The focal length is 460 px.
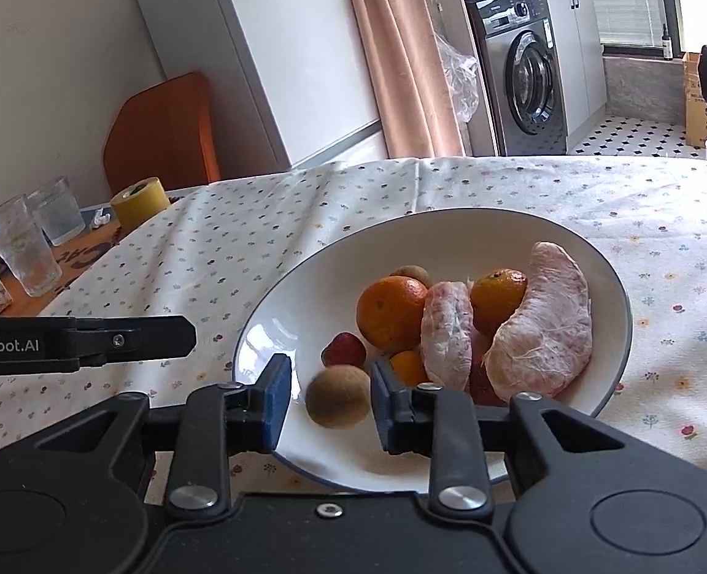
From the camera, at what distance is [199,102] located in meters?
1.076

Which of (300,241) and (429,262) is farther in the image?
(300,241)

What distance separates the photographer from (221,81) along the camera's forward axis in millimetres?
1067

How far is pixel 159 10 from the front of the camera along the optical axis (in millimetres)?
1077

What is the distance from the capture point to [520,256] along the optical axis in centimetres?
26.9

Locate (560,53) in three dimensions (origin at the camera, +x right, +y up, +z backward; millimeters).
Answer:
(983, 1066, -1779)

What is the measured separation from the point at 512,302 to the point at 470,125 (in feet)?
4.718

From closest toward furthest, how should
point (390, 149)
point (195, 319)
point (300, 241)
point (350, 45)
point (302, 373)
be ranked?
point (302, 373)
point (195, 319)
point (300, 241)
point (350, 45)
point (390, 149)

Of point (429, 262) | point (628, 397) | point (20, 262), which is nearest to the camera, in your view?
point (628, 397)

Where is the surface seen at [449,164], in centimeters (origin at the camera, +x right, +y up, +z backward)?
(10.3, 13.0, -46.8)

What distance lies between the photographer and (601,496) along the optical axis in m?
0.054

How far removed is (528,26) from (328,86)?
1.080m

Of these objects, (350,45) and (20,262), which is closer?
(20,262)

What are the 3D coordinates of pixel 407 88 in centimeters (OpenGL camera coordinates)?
(15.4, 54.8, -118.2)

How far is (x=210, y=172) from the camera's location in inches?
42.87

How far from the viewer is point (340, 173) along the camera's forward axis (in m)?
0.496

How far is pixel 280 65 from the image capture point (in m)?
0.990

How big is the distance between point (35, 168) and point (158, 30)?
56.9 cm

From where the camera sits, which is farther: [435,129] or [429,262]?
[435,129]

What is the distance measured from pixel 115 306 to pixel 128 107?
3.621 ft

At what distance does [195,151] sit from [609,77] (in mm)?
2366

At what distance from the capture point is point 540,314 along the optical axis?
20.5cm

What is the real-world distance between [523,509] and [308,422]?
0.595 feet
